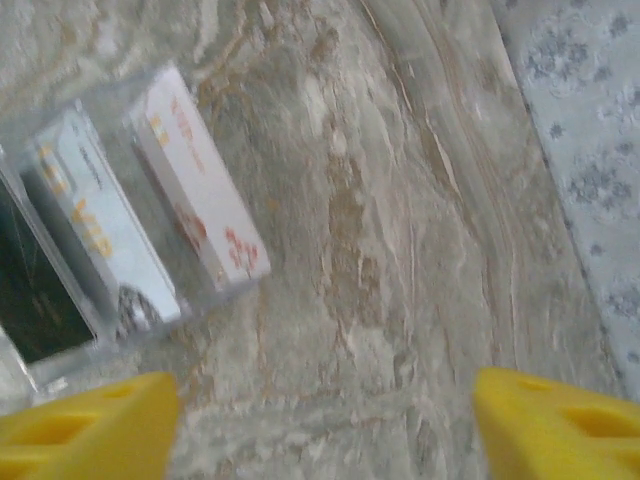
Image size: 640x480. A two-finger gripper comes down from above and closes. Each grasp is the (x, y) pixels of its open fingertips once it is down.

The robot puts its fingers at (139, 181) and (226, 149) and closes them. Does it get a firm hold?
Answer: Yes

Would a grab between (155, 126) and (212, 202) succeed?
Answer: No

